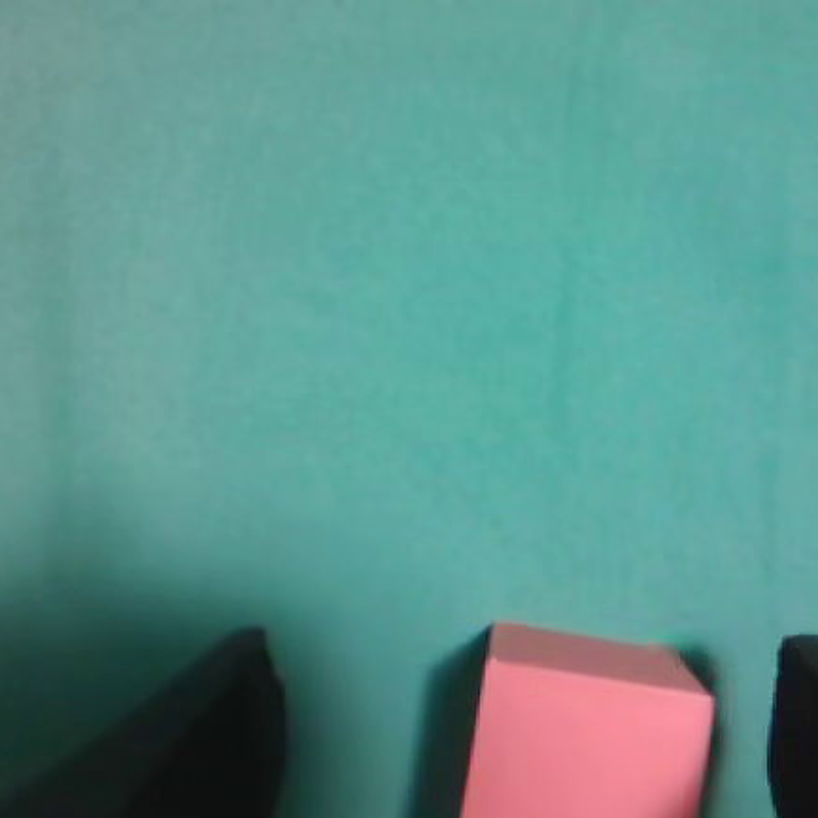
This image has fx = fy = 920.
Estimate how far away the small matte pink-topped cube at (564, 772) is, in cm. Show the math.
Physical size ≈ 3.0 cm
Endpoints: (470, 758), (700, 794)
Apparent size = sqrt((700 - 470)^2 + (794 - 758)^2) = 233 px
Distance from the camera = focal length * physical size / apparent size = 920 * 3.0 / 233 = 11.8 cm
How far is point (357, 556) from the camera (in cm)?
14.8
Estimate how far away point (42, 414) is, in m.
0.150
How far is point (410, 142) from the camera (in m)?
0.154
